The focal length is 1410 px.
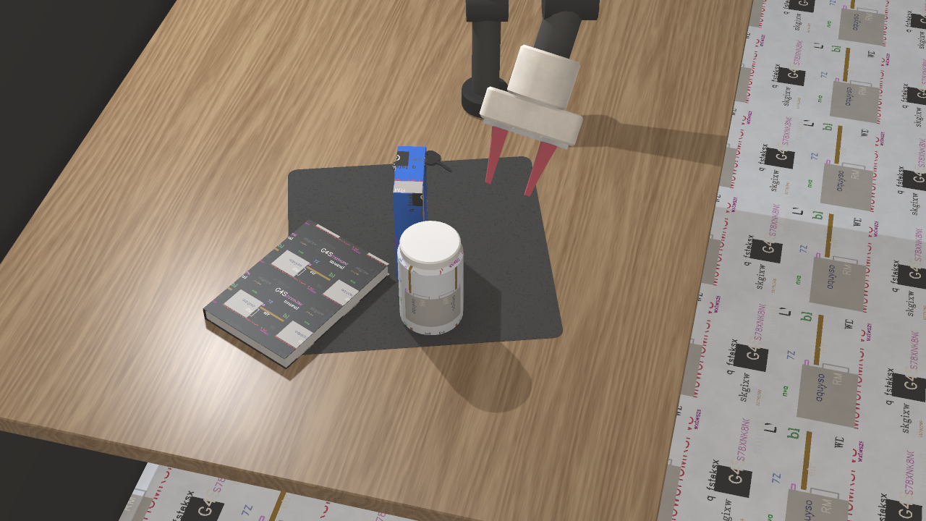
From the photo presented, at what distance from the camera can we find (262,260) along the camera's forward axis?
1.99 metres

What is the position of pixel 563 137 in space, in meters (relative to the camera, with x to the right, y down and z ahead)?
(0.118, -0.143, 1.650)

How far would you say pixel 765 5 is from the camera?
12.573 ft

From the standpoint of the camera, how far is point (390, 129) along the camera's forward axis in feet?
7.30

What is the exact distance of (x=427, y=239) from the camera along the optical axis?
1.85 m

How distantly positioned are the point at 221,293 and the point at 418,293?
28.7cm

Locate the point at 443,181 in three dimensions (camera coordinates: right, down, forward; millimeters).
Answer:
(-30, -119, 2138)

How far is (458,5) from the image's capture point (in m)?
2.45

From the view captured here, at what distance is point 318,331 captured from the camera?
1911mm

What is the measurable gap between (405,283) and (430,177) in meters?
0.32

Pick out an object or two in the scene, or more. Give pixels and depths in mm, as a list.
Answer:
- book (296,293): 1947 mm

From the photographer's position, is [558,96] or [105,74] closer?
[558,96]

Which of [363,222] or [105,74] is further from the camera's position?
[105,74]

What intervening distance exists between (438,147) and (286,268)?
13.83 inches

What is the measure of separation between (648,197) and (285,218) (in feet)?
1.78

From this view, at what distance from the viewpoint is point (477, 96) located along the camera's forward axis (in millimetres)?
2226

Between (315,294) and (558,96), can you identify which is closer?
(558,96)

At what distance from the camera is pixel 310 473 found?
1764mm
